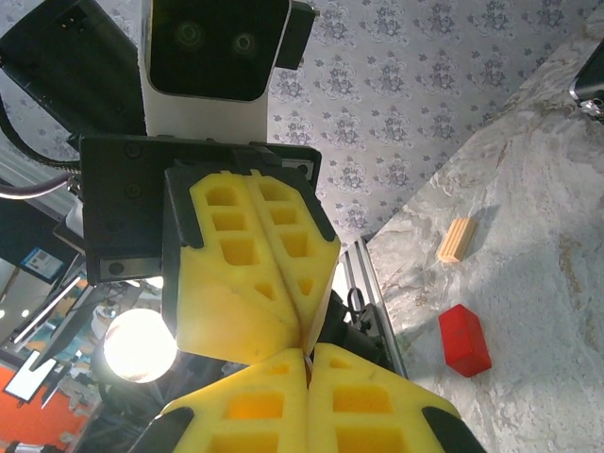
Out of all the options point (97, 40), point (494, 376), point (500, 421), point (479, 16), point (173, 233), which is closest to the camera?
point (173, 233)

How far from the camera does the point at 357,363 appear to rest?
80mm

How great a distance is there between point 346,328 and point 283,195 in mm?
343

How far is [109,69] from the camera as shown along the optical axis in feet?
0.58

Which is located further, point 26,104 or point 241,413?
point 26,104

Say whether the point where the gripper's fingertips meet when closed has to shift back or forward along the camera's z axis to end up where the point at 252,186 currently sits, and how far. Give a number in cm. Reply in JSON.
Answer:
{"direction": "forward", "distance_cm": 3.3}

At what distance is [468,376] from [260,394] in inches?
13.45

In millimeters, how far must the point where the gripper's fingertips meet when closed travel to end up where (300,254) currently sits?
36

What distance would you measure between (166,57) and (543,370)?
0.35 meters

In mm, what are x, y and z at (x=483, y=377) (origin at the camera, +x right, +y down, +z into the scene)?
(167, 139, 338)

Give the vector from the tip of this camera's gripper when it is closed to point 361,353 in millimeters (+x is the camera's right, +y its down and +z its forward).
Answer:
(70, 118, 352)

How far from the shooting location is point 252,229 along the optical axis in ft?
0.36

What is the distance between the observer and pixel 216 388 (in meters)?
0.07

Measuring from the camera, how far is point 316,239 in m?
0.12

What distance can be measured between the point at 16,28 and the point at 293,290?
0.17 meters

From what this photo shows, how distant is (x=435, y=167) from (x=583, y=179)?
12.81 inches

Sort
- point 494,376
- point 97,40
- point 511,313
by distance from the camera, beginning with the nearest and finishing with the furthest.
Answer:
1. point 97,40
2. point 494,376
3. point 511,313

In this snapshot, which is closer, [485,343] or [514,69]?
[485,343]

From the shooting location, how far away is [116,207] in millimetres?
136

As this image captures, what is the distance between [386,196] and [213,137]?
1.950 feet

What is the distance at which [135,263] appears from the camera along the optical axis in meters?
0.15

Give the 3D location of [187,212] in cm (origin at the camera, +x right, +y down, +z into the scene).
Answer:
(-3.4, -0.4, 10.7)

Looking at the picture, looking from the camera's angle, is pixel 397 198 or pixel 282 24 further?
pixel 397 198

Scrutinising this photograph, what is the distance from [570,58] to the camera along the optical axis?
1.709 feet

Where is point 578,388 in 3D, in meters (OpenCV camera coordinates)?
(0.204, 0.120, 0.270)

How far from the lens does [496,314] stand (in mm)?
367

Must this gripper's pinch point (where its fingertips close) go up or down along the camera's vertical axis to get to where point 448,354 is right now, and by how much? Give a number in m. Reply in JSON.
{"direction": "down", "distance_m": 0.086}
